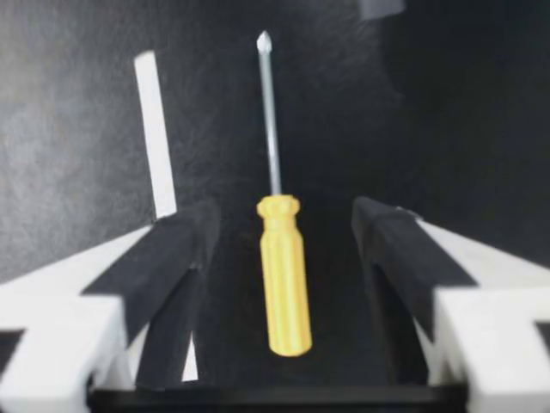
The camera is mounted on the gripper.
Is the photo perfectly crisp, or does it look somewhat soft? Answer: It looks somewhat soft, with the gripper in the foreground especially blurry.
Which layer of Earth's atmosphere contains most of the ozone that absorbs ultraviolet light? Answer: Most of that ozone is found in the stratosphere.
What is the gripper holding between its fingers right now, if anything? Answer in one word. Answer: Nothing
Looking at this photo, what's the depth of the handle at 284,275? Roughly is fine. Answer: about 23 cm
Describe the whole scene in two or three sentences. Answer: A screwdriver with a yellow handle and a metal shaft lies on a dark, slightly scuffed surface. A thin white strip runs along the surface to its left. Black and white gripper fingers reach in from the lower left and lower right.
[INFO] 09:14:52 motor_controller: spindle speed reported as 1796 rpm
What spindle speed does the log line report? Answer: 1796 rpm
